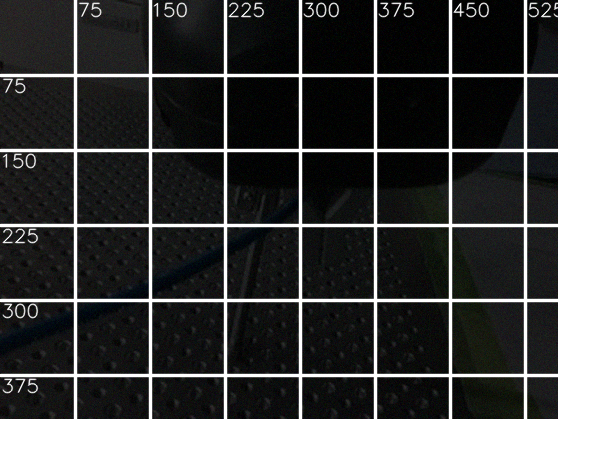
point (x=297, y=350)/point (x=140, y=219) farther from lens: point (x=140, y=219)
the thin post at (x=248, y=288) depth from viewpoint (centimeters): 31
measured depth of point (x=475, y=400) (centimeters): 34
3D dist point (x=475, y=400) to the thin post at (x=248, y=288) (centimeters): 17
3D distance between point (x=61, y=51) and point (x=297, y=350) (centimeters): 102
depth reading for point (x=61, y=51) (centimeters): 114
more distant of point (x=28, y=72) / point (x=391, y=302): point (x=28, y=72)
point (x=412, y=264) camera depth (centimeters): 47
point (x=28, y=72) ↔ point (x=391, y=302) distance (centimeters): 56
